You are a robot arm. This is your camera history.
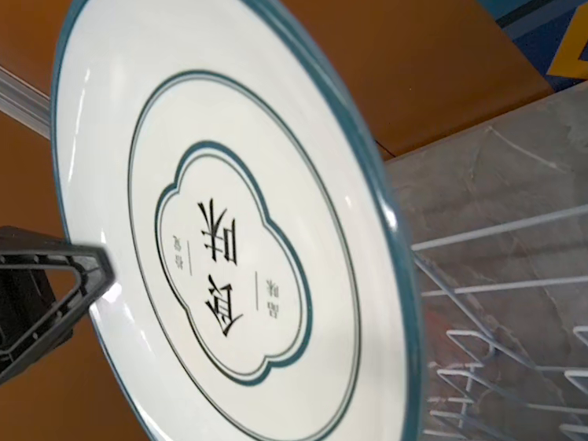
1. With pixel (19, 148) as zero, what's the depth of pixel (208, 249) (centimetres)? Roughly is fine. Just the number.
-63
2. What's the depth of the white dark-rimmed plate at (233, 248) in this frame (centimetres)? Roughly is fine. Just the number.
18
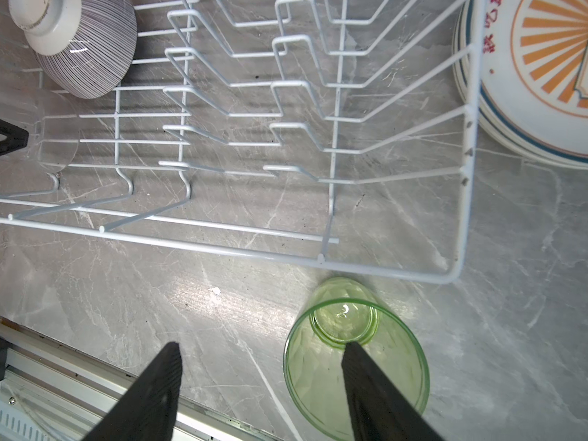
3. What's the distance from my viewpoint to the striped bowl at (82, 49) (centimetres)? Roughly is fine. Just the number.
20
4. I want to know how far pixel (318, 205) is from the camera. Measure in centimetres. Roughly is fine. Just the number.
24
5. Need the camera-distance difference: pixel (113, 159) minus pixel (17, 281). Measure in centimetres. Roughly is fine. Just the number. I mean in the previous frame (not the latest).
-4
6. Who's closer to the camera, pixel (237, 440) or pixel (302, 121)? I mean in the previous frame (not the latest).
pixel (302, 121)
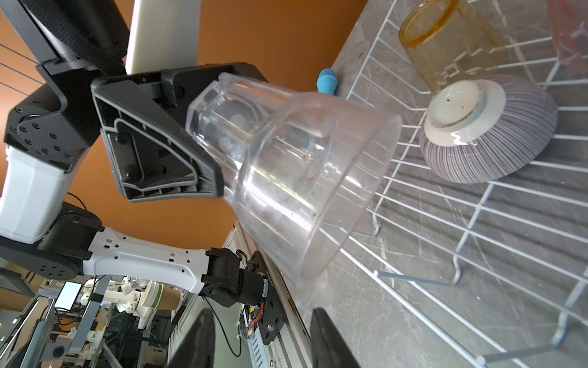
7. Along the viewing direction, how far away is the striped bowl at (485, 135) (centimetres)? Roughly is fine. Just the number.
25
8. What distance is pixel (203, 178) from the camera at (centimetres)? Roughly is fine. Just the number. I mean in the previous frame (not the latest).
26
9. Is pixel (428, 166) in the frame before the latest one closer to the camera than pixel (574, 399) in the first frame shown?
Yes.
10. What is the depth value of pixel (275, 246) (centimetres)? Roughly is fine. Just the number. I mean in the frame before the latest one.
25
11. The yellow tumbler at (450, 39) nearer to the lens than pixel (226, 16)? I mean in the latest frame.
Yes.
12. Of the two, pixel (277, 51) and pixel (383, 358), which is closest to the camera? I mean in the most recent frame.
pixel (383, 358)
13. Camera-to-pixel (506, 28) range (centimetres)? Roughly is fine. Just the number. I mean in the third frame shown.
35
